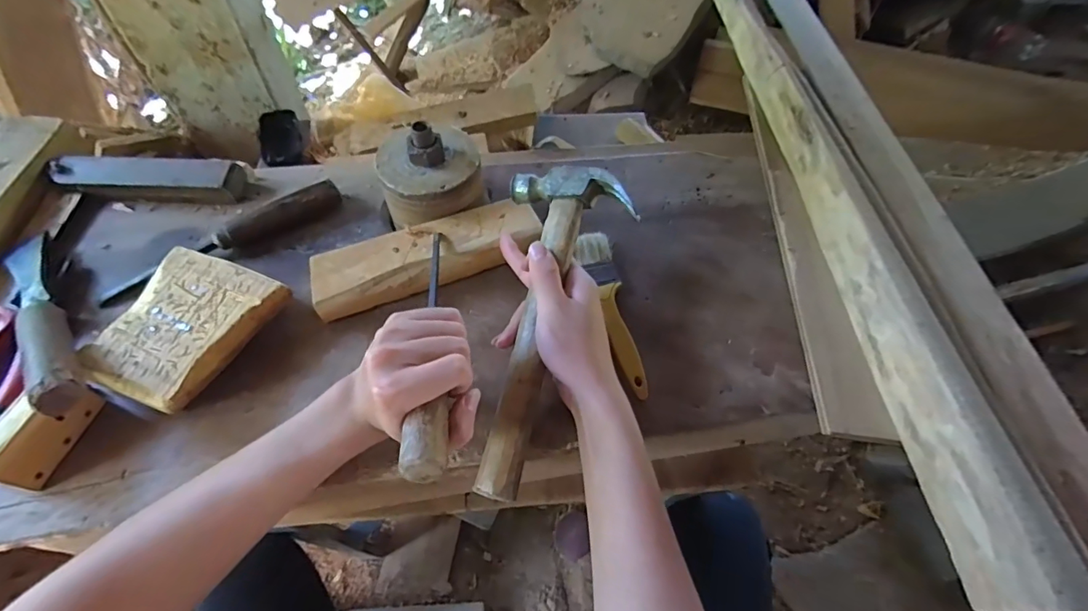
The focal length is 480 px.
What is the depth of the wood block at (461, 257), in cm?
45.9
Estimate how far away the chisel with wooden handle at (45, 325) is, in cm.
40.0
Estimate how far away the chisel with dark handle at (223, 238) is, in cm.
47.7
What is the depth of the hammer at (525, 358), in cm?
39.2
